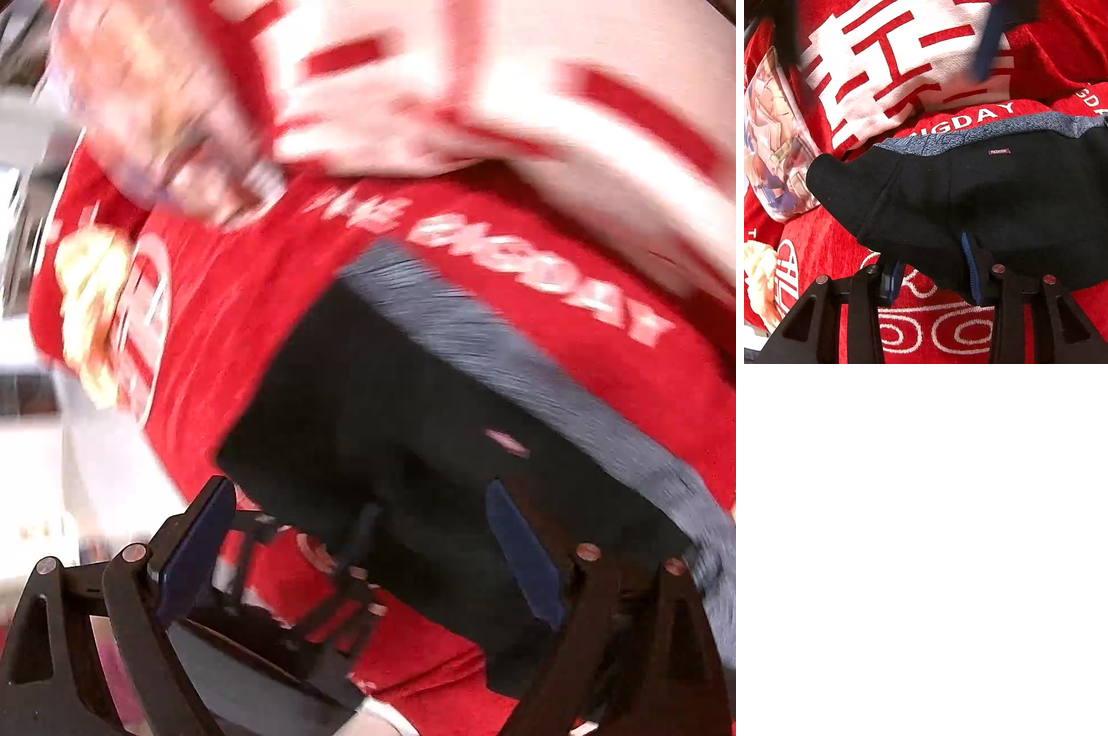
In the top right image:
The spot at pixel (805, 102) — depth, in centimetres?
About 25.8 cm.
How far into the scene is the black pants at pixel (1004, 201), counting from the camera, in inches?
About 5.3 in.
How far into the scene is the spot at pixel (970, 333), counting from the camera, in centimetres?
About 9.8 cm.
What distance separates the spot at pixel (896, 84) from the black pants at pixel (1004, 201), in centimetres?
About 22.7 cm.
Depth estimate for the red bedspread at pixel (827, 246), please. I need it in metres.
About 0.223 m.
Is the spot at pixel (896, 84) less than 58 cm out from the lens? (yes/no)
Yes.
